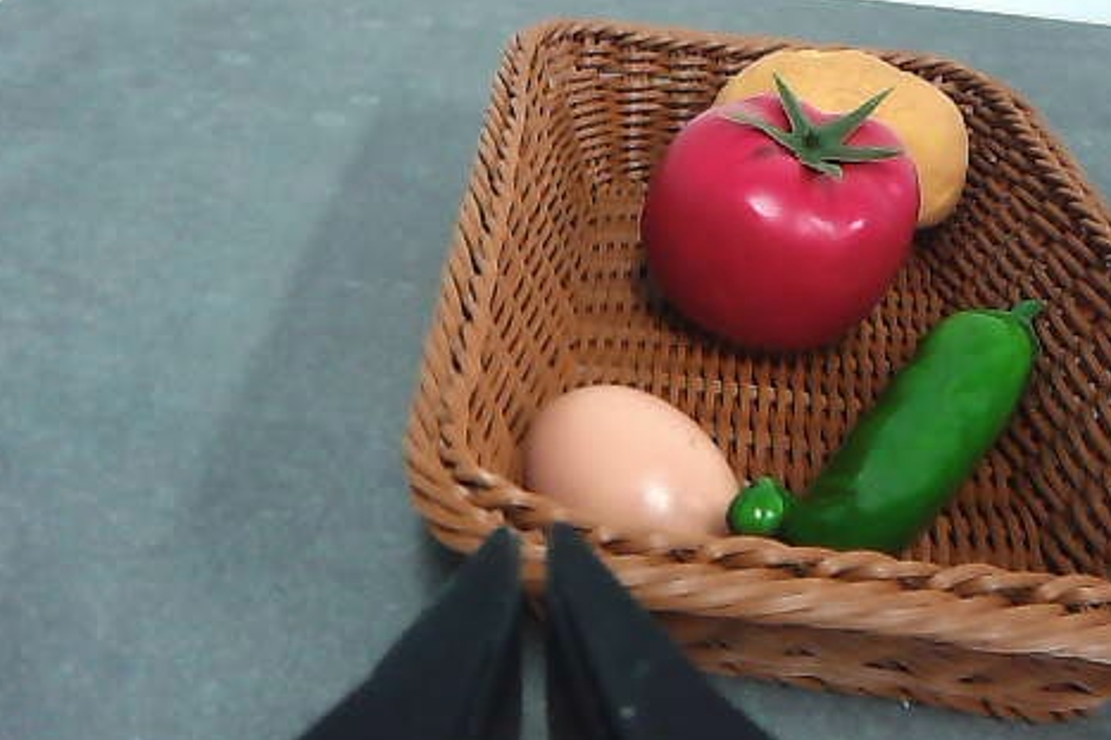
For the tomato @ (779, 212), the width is 7.7 centimetres.
